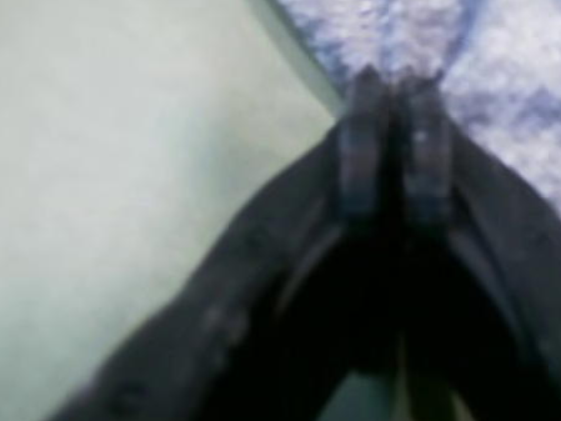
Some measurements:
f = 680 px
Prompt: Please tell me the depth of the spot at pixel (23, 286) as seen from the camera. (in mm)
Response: The depth is 121 millimetres.

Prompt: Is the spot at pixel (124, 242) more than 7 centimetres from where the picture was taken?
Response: Yes.

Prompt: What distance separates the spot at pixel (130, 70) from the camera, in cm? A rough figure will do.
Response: Maybe 13 centimetres.

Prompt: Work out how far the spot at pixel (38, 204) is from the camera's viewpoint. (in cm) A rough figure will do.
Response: I'd estimate 13 centimetres.

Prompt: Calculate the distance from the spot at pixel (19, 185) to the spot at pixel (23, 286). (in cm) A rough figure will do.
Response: Best guess: 2 centimetres.

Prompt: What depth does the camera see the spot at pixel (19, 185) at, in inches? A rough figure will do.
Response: Close to 5 inches.

